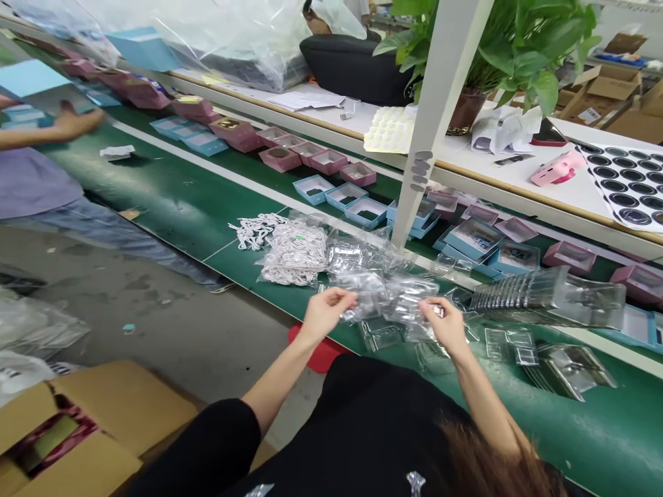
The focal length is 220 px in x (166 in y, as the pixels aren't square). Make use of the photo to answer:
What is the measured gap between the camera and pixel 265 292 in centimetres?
79.7

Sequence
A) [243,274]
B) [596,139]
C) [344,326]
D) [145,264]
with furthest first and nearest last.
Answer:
[145,264] > [243,274] > [344,326] > [596,139]

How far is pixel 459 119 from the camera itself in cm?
38.0

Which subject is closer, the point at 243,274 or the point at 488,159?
the point at 488,159

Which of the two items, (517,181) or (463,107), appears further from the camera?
(463,107)

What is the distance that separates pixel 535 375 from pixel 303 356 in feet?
2.059

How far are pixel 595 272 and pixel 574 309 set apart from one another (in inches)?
20.79

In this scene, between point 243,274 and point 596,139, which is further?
point 243,274

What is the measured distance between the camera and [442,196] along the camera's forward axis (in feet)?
2.757

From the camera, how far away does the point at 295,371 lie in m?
0.345

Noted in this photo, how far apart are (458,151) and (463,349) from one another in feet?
1.542

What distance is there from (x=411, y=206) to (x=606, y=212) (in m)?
0.345

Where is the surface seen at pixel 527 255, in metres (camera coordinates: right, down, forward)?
(0.656, 0.030, 0.593)

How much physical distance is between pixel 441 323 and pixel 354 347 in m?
0.375

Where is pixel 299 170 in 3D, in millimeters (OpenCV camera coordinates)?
(-154, -549, 1237)

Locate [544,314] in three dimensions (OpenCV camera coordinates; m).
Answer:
(0.406, 0.172, 0.330)

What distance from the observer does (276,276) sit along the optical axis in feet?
2.510

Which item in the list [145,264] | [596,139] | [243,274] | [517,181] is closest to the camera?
[517,181]

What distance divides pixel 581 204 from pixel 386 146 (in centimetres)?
37.5

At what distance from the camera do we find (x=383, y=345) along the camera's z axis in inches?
22.99

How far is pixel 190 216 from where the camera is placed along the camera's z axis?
105.1cm

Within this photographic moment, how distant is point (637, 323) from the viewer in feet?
1.570

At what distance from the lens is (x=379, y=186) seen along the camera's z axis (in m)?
0.995
